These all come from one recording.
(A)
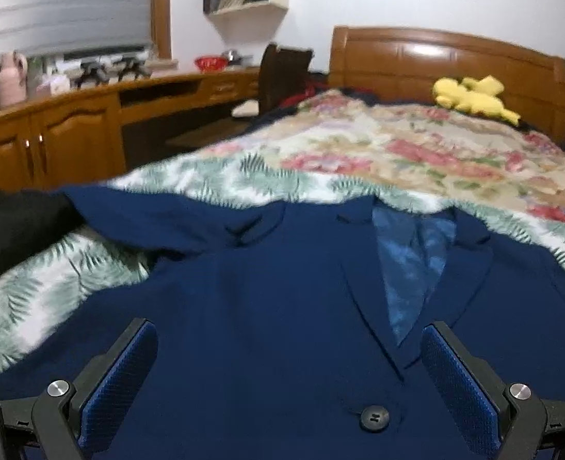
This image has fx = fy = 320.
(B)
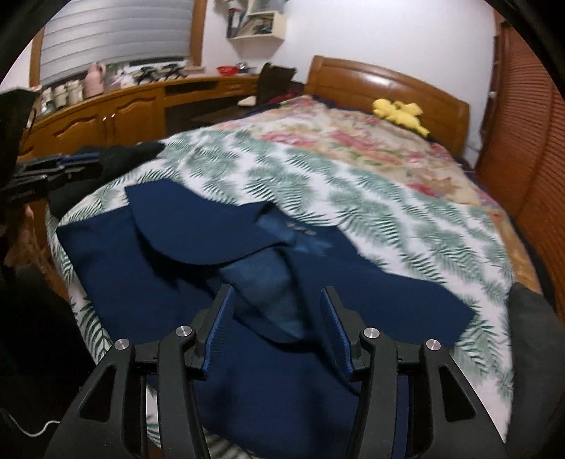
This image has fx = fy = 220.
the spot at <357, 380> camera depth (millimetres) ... 62
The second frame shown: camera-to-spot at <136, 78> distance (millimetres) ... 935
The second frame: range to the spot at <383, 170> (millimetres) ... 655
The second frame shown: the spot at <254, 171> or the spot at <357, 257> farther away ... spot at <254, 171>
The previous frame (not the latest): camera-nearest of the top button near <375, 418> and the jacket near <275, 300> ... top button
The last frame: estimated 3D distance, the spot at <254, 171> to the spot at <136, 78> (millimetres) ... 1315
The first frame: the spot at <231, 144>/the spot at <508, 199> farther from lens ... spot at <231, 144>
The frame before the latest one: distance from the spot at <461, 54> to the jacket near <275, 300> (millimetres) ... 1794
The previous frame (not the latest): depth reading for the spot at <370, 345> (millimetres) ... 234
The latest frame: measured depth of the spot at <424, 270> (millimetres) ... 307
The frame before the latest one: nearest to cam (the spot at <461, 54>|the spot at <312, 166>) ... spot at <312, 166>
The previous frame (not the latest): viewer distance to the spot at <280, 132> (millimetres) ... 1091
